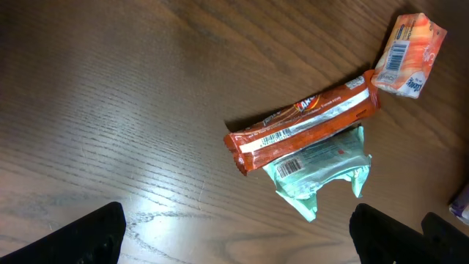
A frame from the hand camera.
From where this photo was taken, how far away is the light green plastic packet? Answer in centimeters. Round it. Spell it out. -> twenty-four centimetres
